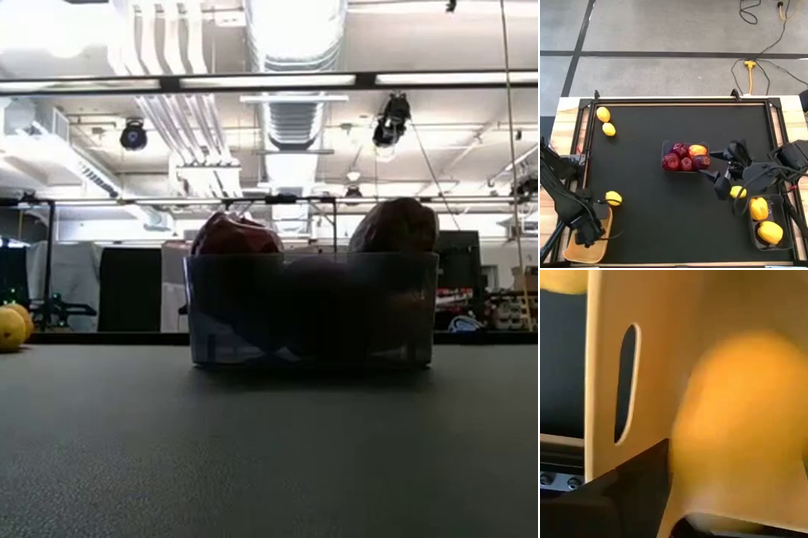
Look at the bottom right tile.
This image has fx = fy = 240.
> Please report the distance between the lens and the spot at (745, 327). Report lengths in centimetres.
roughly 12 cm
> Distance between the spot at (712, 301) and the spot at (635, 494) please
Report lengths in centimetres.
roughly 9 cm
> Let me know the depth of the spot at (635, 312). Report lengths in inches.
roughly 4 in
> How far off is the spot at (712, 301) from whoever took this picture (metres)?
roughly 0.11 m
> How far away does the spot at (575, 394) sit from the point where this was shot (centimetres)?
roughly 18 cm
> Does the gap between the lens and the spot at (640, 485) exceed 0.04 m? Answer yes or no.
yes
